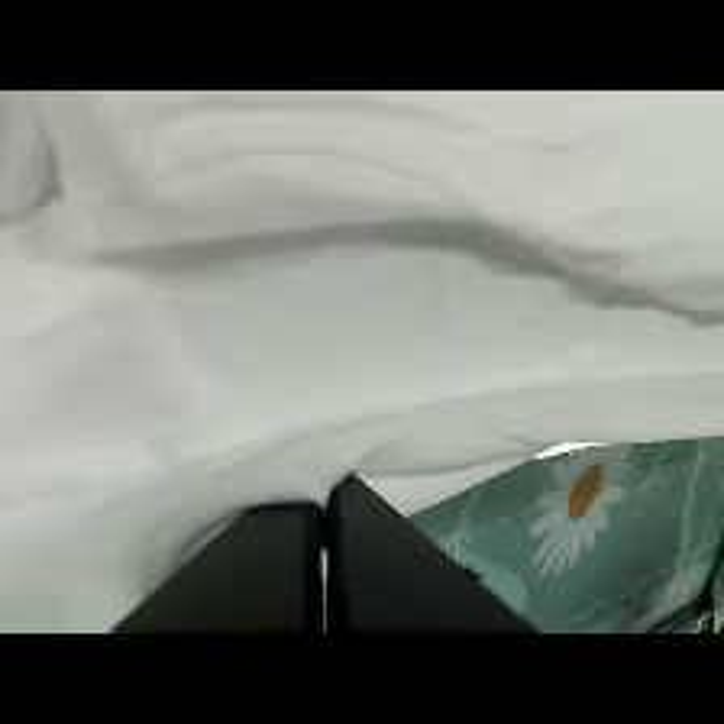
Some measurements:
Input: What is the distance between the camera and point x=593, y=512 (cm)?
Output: Approximately 53 centimeters
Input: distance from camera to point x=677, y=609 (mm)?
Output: Approximately 740 millimeters
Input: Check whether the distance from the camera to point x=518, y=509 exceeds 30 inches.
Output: No
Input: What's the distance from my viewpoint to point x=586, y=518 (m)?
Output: Approximately 0.53 meters
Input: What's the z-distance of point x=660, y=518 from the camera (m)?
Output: Approximately 0.62 meters
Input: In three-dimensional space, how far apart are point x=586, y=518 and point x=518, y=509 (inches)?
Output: Approximately 4 inches
